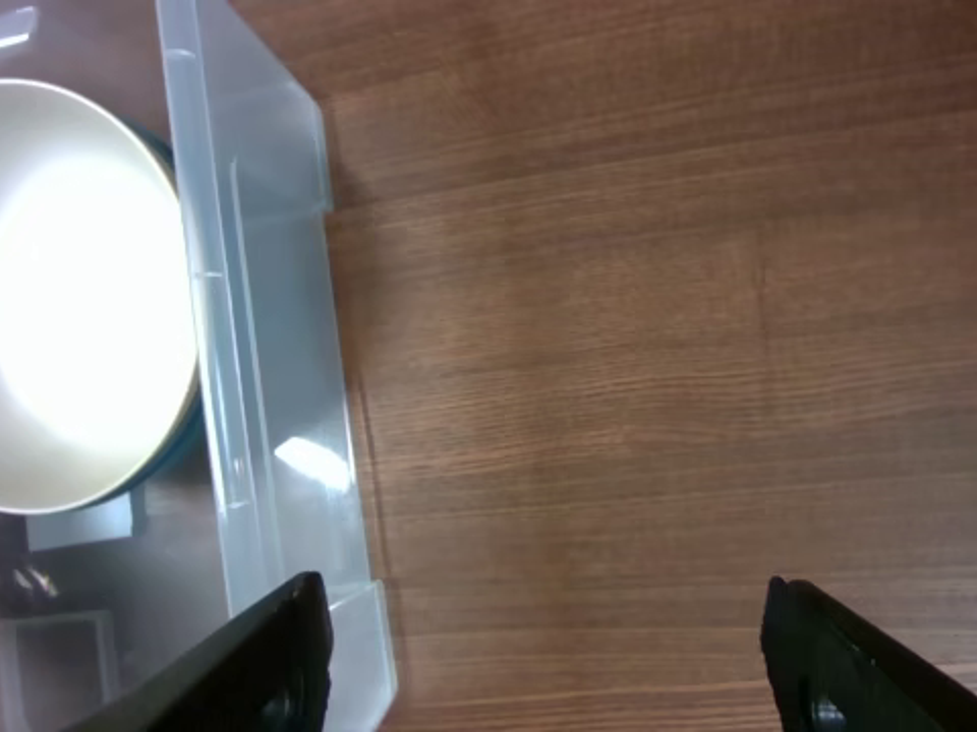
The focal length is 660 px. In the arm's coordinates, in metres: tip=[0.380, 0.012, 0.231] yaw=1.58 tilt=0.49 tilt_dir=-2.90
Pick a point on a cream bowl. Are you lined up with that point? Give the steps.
Cream bowl: at (39, 285)
Spot straight below the gripper: (624, 454)
Error right in the image ≈ -0.312 m
Error up in the image ≈ 0.087 m
Image right, in the arm's axes = (cos(yaw), sin(yaw)) = (cos(1.58), sin(1.58)) = (-0.009, 1.000)
Image up, in the arm's axes = (-sin(yaw), cos(yaw)) = (-1.000, -0.009)
Move = error right × image right + error up × image up = -0.312 × (-0.009, 1.000) + 0.087 × (-1.000, -0.009) = (-0.084, -0.313) m
Goal = tip + move = (0.380, 0.012) + (-0.084, -0.313) = (0.296, -0.301) m
Distance to move = √((-0.084)² + (-0.313)²) = 0.324 m
Lined up (within 0.02 m)? 0.324 ≥ 0.02, so no
